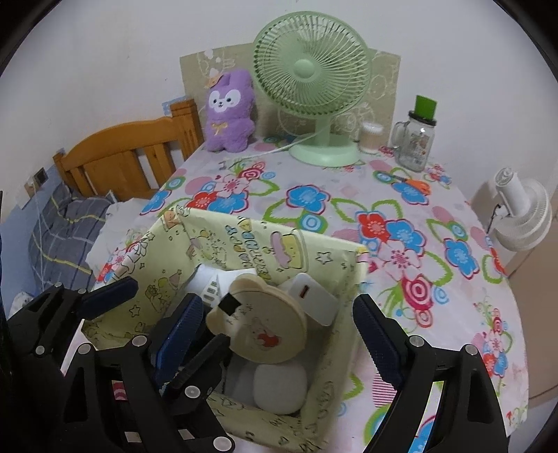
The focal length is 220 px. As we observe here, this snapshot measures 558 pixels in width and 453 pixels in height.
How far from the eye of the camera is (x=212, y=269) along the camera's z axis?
9.92 inches

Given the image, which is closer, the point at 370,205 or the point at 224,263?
the point at 224,263

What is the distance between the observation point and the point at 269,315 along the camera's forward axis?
0.496 ft

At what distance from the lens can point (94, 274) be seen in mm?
339

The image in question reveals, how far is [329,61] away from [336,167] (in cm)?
23.1

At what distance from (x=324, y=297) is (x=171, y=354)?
5.03 inches

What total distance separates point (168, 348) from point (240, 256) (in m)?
0.145

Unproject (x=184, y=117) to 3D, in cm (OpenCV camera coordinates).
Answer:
(-26.6, -34.8, 50.4)

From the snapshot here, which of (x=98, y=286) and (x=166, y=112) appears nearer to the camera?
(x=98, y=286)

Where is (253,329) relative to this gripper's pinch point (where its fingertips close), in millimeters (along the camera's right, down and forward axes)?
(-20, 34, 27)

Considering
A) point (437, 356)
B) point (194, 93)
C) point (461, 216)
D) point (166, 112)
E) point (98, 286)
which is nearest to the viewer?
point (437, 356)

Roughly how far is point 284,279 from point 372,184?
0.967 ft

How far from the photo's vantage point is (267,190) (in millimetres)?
382

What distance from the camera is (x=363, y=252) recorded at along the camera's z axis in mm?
156

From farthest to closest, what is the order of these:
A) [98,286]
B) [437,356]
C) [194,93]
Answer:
1. [194,93]
2. [98,286]
3. [437,356]

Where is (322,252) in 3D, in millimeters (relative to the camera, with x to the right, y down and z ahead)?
(37, 11, 173)

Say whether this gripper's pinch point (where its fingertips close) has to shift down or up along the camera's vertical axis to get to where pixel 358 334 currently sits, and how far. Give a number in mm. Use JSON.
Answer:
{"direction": "down", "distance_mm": 20}

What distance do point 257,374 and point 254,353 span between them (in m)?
0.020

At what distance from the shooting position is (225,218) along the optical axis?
7.45 inches

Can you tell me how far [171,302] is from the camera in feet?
0.714

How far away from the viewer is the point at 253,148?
51.9cm

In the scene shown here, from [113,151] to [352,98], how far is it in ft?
2.709

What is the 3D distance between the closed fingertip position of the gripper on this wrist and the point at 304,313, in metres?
0.039

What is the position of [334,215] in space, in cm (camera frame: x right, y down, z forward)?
(9.1, -3.7, 33.0)

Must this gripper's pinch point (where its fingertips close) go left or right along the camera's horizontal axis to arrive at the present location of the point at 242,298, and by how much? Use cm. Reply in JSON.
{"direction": "left", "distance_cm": 2.6}

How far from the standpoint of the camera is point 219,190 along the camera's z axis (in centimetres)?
39.4

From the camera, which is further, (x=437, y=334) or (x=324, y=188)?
(x=324, y=188)
